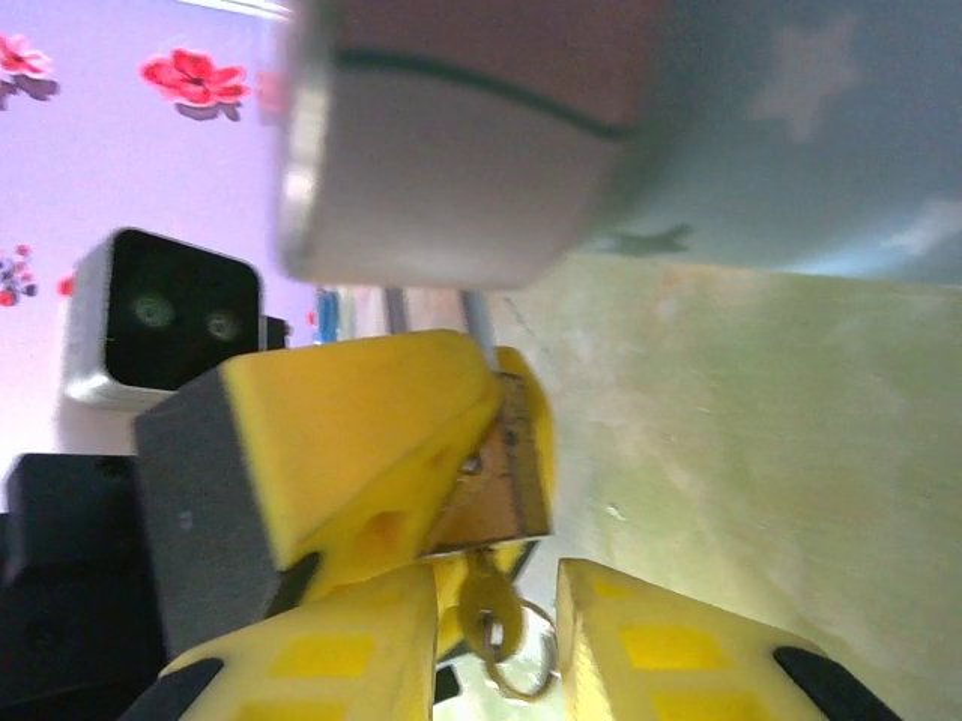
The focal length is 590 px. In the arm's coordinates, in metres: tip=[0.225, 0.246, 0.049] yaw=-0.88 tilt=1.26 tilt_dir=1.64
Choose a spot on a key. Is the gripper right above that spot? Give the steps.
Key: pixel (484, 607)
Where the gripper would land: (496, 590)
Error right in the image ≈ -0.005 m
Error up in the image ≈ -0.004 m
Image right, in the arm's axes = (cos(yaw), sin(yaw)) = (cos(-0.88), sin(-0.88)) = (0.637, -0.771)
Image up, in the arm's axes = (-sin(yaw), cos(yaw)) = (0.771, 0.637)
Move = error right * image right + error up * image up = -0.005 * (0.637, -0.771) + (-0.004) * (0.771, 0.637) = (-0.006, 0.001) m
Target = tip + move = (0.225, 0.246) + (-0.006, 0.001) = (0.219, 0.247) m
Distance to move = sqrt((-0.006)^2 + 0.001^2) = 0.006 m
Lined up (within 0.02 m)? 0.006 < 0.02, so yes
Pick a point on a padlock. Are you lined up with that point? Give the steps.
Padlock: pixel (499, 482)
Where the gripper would land: (496, 590)
Error right in the image ≈ 0.006 m
Error up in the image ≈ 0.017 m
Image right, in the arm's axes = (cos(yaw), sin(yaw)) = (cos(-0.88), sin(-0.88)) = (0.637, -0.771)
Image up, in the arm's axes = (-sin(yaw), cos(yaw)) = (0.771, 0.637)
Move = error right * image right + error up * image up = 0.006 * (0.637, -0.771) + 0.017 * (0.771, 0.637) = (0.017, 0.006) m
Target = tip + move = (0.225, 0.246) + (0.017, 0.006) = (0.242, 0.252) m
Distance to move = sqrt(0.017^2 + 0.006^2) = 0.018 m
Lined up (within 0.02 m)? 0.018 < 0.02, so yes
